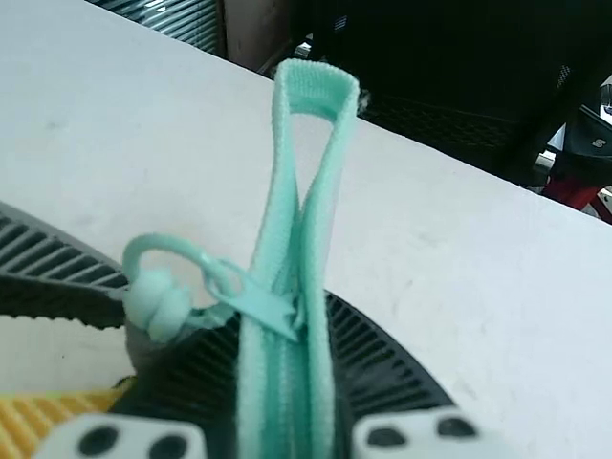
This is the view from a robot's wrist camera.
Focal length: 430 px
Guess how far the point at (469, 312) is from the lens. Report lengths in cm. Around 34.5 cm
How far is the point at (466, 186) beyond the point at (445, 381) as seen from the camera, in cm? Around 13.5 cm
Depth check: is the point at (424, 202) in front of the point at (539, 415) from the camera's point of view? No
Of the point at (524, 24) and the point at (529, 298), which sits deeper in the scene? The point at (524, 24)
